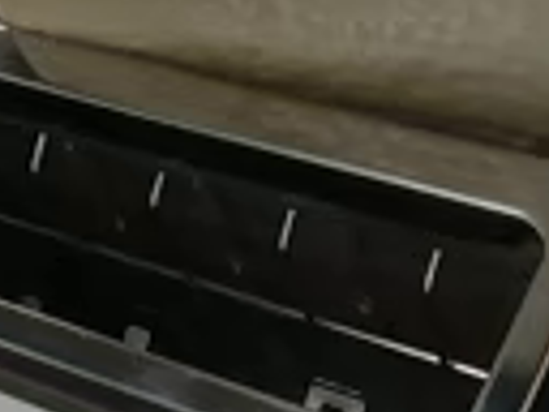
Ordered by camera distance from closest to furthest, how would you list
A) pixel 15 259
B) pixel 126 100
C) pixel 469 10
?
pixel 469 10 < pixel 126 100 < pixel 15 259

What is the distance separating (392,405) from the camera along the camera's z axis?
23.3 centimetres

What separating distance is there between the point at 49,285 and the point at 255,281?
2.16 inches

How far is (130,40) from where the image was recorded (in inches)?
8.52

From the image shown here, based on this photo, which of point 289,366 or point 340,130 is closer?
point 340,130

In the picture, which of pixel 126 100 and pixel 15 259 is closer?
pixel 126 100

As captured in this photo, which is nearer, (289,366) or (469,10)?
(469,10)

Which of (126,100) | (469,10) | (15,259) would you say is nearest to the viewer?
(469,10)

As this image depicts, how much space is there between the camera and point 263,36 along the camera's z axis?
0.657 feet

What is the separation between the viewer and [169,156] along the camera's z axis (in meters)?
0.216

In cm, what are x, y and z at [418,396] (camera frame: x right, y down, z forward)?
(2.5, 3.4, 22.7)

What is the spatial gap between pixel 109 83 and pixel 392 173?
5.3 centimetres

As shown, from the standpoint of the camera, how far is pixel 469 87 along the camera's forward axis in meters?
0.190

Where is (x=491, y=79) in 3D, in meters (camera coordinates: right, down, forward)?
(0.031, -0.018, 0.187)

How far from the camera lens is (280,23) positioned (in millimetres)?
197

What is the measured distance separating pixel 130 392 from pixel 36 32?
7.6cm

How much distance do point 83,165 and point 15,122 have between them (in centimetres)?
1.5

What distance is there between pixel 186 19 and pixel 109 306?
73mm

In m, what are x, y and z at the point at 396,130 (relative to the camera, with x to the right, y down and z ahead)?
(0.018, -0.011, 0.196)

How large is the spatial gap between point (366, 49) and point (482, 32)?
0.062 feet

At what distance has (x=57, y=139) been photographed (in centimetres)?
22.7

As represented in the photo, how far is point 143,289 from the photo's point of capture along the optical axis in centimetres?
24.6

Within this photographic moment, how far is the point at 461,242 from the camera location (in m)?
0.192
